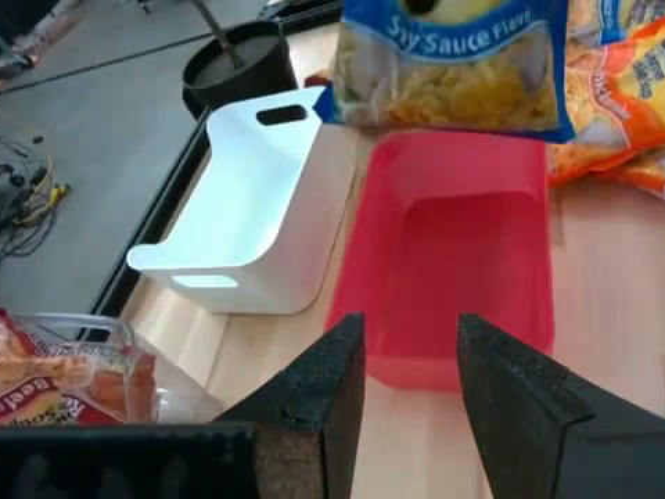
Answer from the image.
pixel of the tray: 457,264
the spot at pixel 3,151 range from camera (metres): 3.485
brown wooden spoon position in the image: Not in the image
the spot at pixel 463,183 camera range (metres): 0.359
